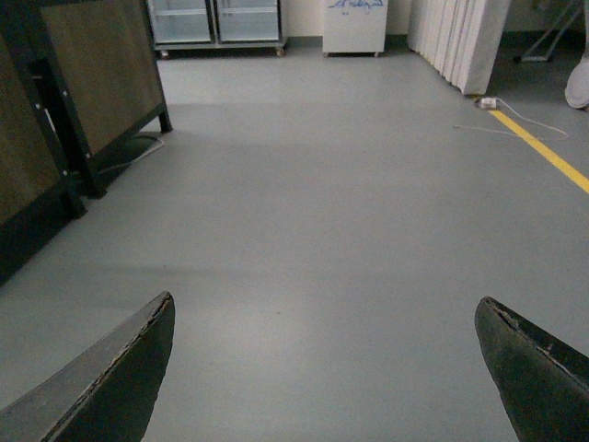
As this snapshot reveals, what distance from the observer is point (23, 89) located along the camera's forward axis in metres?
0.969

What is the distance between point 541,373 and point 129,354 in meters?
0.086

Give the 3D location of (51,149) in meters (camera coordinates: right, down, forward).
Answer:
(-0.724, -0.225, 1.079)

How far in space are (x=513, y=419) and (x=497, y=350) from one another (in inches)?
0.61

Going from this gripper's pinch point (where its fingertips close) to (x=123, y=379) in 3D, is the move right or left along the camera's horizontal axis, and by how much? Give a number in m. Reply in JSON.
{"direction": "left", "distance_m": 0.043}

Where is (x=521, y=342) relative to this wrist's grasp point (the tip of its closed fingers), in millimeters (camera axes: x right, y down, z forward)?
(43, 4, -19)

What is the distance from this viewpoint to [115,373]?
7.1 cm

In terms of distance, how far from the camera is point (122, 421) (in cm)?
7.5

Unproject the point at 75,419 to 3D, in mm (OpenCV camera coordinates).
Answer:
(-37, 33, 61)

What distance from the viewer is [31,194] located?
1.016 metres

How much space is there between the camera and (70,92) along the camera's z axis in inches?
43.77

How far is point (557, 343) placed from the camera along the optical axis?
7.8 cm

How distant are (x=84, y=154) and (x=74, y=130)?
0.082m

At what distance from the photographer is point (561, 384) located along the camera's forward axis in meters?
0.071

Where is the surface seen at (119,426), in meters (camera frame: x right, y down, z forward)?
(-0.036, 0.041, 0.074)

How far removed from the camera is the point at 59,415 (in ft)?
0.195

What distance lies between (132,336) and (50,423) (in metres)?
0.022

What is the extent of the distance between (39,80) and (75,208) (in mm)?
381

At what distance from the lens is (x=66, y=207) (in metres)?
1.157
